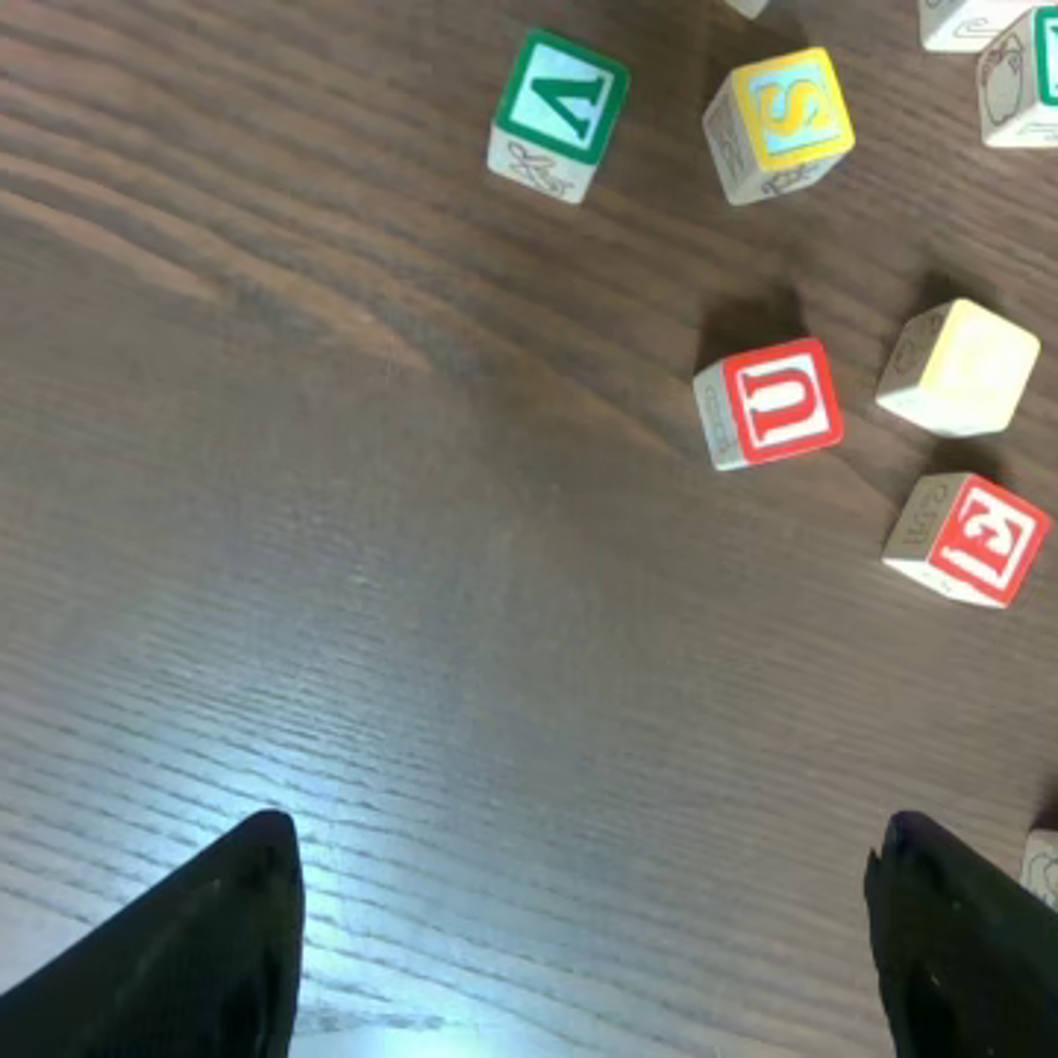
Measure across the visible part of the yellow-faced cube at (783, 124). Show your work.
Physical size ≈ 3.8 cm
Edge pixels: (712, 146), (844, 106)
Size in the image = √((844 − 712)² + (146 − 106)²) = 138 px
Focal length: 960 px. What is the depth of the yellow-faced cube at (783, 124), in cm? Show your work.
Depth = focal length × physical size / size in the image = 960 × 3.8 / 138 = 26.4 cm
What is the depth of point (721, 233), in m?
0.292
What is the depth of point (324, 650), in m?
0.276
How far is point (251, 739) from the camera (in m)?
0.273
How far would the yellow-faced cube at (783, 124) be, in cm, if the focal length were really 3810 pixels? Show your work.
Depth = focal length × physical size / size in the image = 3810 × 3.8 / 138 = 104.9 cm
